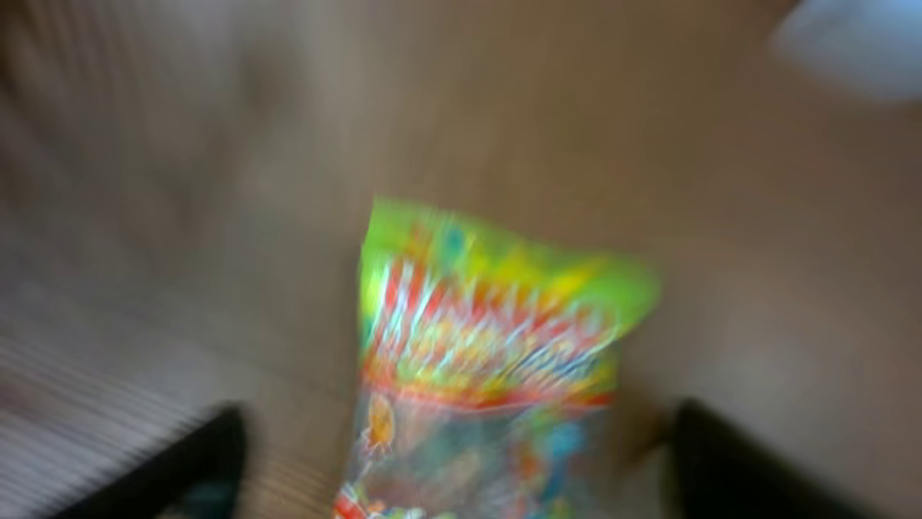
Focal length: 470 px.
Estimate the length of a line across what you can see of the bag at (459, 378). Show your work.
Actual size ≈ 13.4 cm
Endpoints: (360, 358), (603, 408)
Size in pixels = sqrt((603 - 360)^2 + (408 - 358)^2) = 248 px
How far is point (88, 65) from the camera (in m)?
0.225
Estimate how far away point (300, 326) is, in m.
0.242
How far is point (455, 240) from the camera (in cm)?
23.7
